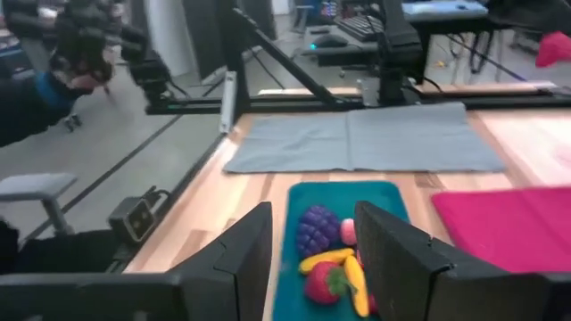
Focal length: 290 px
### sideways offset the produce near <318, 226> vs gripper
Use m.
right: 0.025

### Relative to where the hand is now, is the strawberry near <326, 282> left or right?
right

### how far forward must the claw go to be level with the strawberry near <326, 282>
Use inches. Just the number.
4.6

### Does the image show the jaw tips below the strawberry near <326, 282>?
no

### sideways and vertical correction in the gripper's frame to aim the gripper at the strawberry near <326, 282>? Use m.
right: 0.026, down: 0.143

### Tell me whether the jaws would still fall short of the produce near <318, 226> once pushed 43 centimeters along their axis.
no

